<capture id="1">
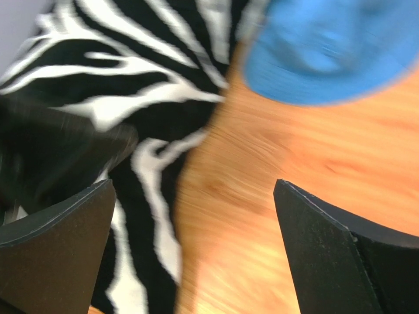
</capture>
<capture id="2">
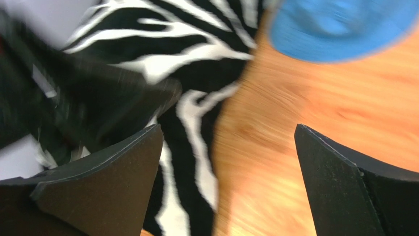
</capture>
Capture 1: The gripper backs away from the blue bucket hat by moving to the left.
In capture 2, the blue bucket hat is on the right.
